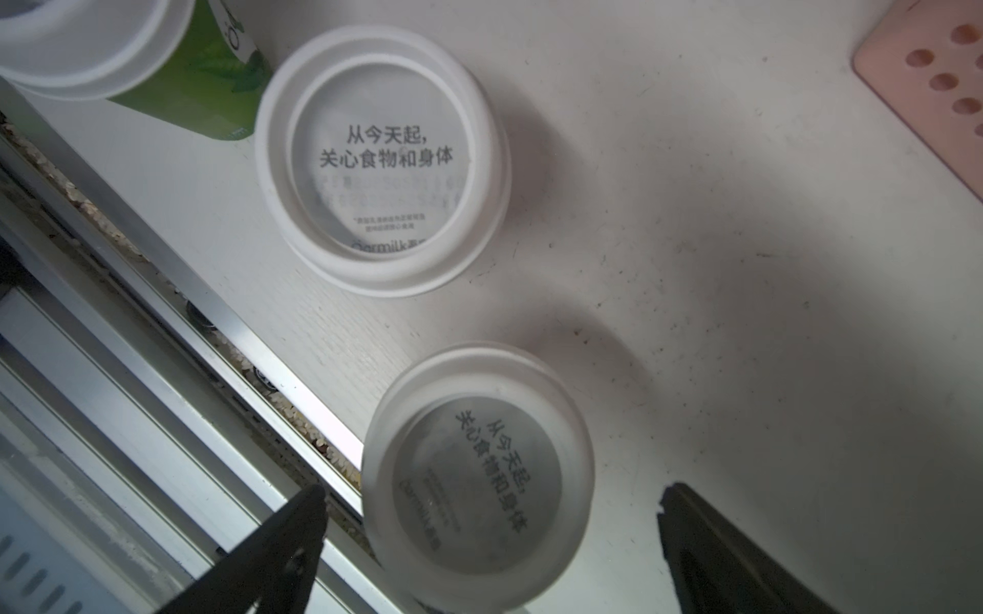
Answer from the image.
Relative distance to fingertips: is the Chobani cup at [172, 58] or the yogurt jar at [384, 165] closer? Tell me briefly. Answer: the yogurt jar
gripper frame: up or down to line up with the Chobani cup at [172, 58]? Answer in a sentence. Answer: The gripper should go up.
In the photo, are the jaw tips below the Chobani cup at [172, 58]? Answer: Yes.
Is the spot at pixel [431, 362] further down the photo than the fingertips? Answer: No.
